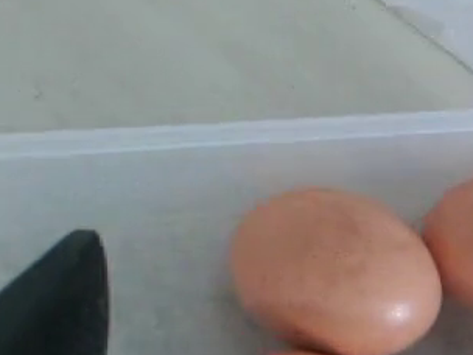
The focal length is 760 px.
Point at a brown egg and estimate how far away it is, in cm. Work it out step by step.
Location: (330, 270)
Edge pixels: (232, 244), (440, 300)
Apparent size = √((440 − 232)² + (300 − 244)²) = 215 px
True size ≈ 5.7 cm
Distance from the camera = focal length × true size / apparent size = 760 × 5.7 / 215 = 20.1 cm
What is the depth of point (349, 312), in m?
0.187
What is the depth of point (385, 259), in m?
0.193
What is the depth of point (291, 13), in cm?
28.1
